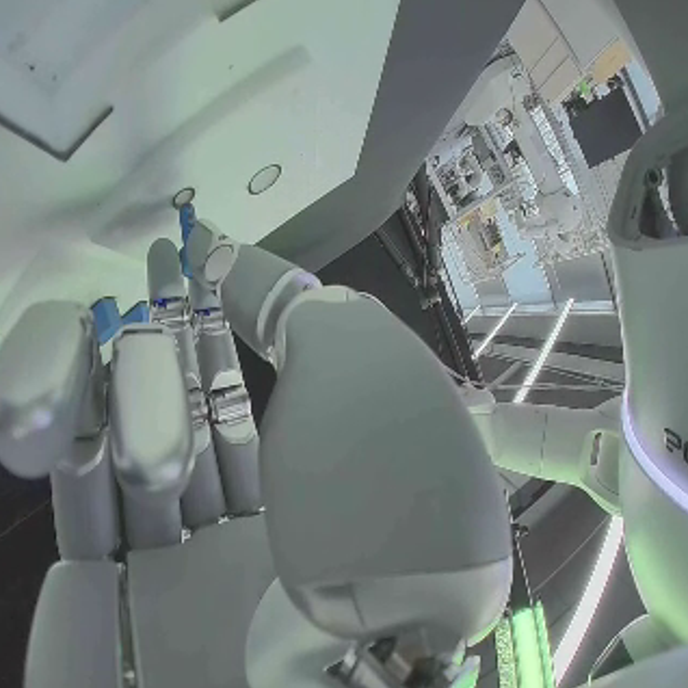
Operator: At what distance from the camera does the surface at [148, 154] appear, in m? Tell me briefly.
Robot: The distance from the camera to the surface at [148, 154] is 0.081 metres.
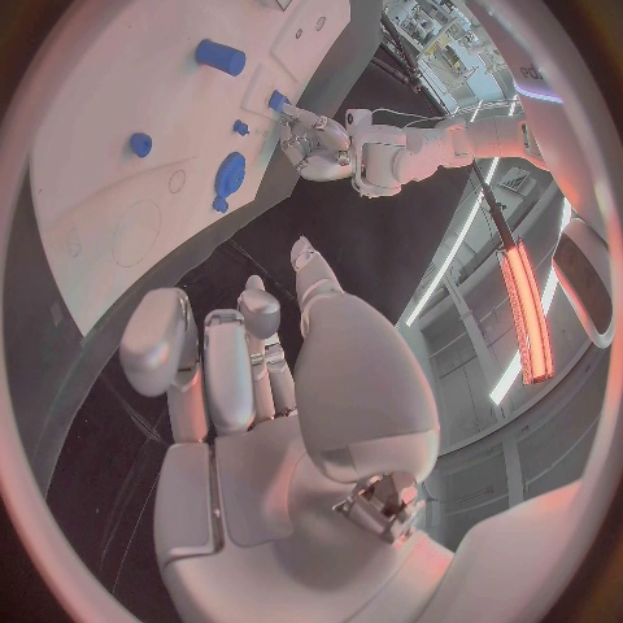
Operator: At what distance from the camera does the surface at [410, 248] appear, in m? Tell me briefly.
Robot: The distance from the camera to the surface at [410, 248] is 1.029 metres.
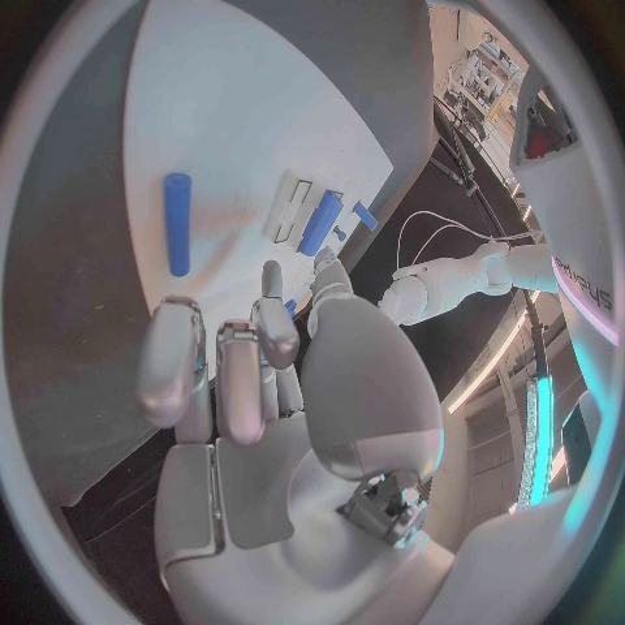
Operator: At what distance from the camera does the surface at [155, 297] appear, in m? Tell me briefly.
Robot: The distance from the camera to the surface at [155, 297] is 0.102 metres.
